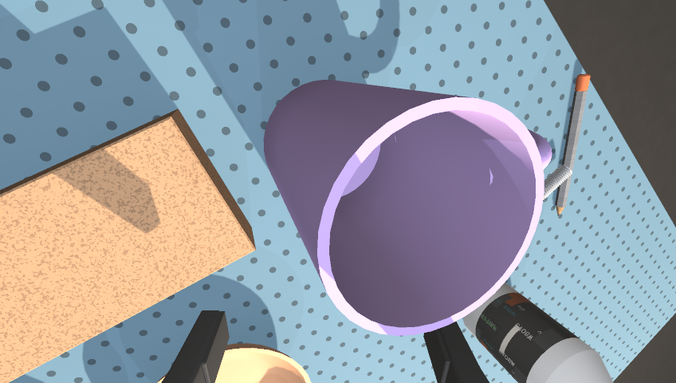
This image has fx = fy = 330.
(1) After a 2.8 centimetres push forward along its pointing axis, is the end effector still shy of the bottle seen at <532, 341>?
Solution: yes
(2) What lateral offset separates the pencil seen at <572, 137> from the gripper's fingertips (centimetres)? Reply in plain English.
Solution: Lining my fingers up with the pencil seen at <572, 137> takes a sideways move of 17.7 centimetres right.
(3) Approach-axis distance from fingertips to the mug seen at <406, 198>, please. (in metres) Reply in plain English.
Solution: The fingertips would draw even with the mug seen at <406, 198> after a forward move of 0.041 metres.
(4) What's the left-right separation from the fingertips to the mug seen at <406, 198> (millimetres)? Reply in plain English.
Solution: For the fingers to line up with the mug seen at <406, 198>, the hand should shift 39 millimetres right.
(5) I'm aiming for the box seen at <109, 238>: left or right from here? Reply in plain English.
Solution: To bring the tool in line with the box seen at <109, 238>, nudge it left.
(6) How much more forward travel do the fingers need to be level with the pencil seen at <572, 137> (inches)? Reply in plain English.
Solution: The approach-axis offset between the TCP and the pencil seen at <572, 137> is 5.0 inches.
